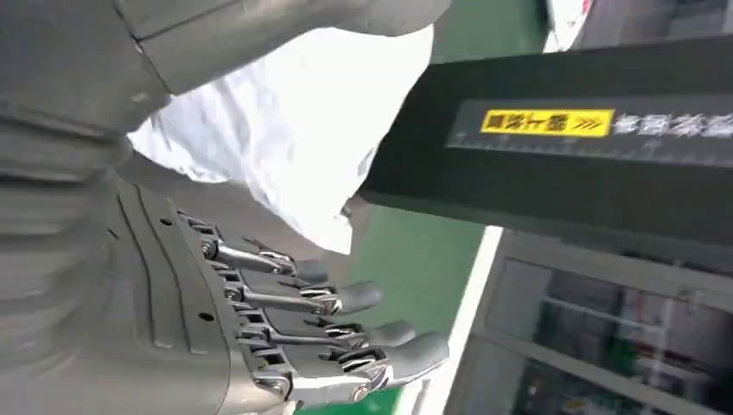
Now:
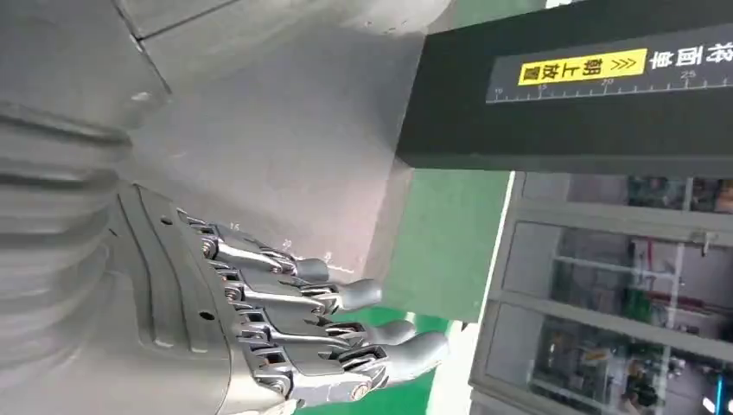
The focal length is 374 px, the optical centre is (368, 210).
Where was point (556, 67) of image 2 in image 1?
[521, 118]
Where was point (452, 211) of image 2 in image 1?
[418, 250]
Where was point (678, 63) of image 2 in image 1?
[644, 130]
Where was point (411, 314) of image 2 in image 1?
hidden
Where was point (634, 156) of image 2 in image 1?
[589, 225]
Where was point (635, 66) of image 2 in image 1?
[599, 127]
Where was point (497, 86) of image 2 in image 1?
[460, 129]
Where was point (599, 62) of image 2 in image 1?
[564, 119]
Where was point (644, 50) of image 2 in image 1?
[610, 112]
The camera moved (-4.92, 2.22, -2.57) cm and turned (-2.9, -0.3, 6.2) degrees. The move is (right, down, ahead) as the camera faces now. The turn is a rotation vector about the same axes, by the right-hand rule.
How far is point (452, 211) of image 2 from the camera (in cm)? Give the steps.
In image 1: (418, 250)
Lens distortion: small
With the camera's turn undone = (418, 250) rotated by (2.9, 0.3, -6.2) degrees = (423, 225)
Shift in x = 423 - 452 = -29 px
Pixels from centre = 423 - 368 = 55 px
Depth = (focal length · move right - pixels from centre · move ahead) / shift = (374 · (-4.92) - 55 · (-2.57)) / (-29) = (-1840.08 - (-141.35)) / (-29) = -1698.73 / (-29) = 58.6 cm
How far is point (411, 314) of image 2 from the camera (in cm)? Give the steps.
In image 1: hidden, so can't triangulate
Depth ≈ 53.5 cm
